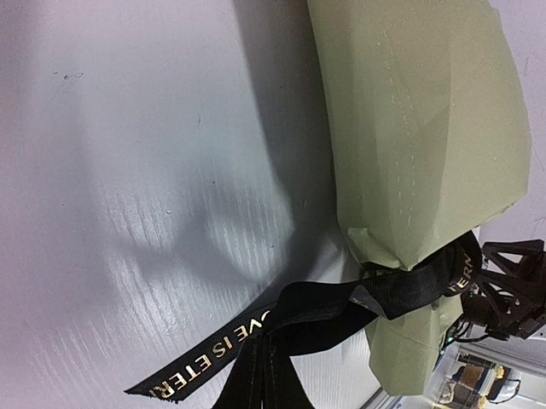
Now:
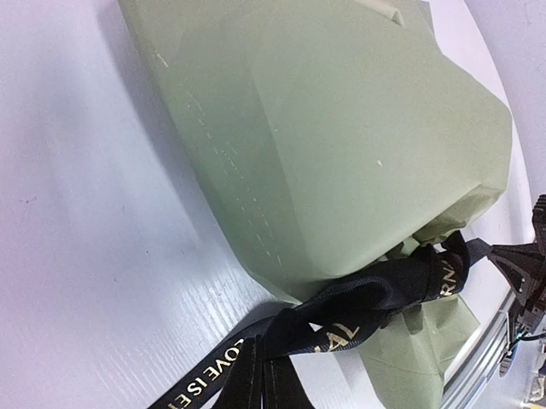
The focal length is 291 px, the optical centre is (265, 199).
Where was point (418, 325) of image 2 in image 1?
[437, 303]
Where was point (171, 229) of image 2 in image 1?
[244, 161]
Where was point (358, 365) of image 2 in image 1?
[352, 336]
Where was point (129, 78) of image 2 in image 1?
out of view
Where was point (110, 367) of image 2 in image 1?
[132, 328]
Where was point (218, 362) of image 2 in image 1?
[252, 323]
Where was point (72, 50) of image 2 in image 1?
out of view
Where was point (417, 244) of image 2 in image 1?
hidden
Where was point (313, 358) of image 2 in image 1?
hidden
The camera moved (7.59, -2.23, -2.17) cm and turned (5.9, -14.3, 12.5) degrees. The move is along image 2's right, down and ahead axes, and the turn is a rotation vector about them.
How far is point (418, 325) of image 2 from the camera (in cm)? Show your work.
In image 1: (437, 303)
Lens distortion: too large to triangulate
Depth by eye ~ 14.8 cm
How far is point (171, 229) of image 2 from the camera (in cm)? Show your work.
In image 1: (244, 161)
Lens distortion: small
Without the rotation = (244, 161) rotated by (-5.9, 14.3, -12.5) degrees = (312, 188)
Shift in x = 312 - 171 = 141 px
Pixels from centre = 312 - 265 = 47 px
Depth = (focal length * move right - pixels from centre * move ahead) / shift = (291 * 7.59 - 47 * (-2.17)) / 141 = (2208.69 - (-101.99)) / 141 = 2310.68 / 141 = 16.4 cm
